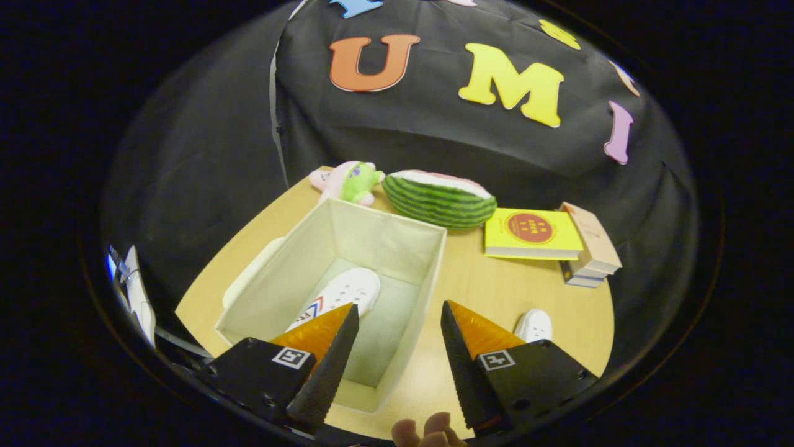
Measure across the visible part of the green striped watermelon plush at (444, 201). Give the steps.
Real span ≈ 28.3 cm
Edge pixels: (383, 187), (493, 212)
Span in pixels = √((493 - 383)² + (212 - 187)²) = 113 px
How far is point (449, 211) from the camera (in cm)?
43.3
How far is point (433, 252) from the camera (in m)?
0.276
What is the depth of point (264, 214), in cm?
45.0
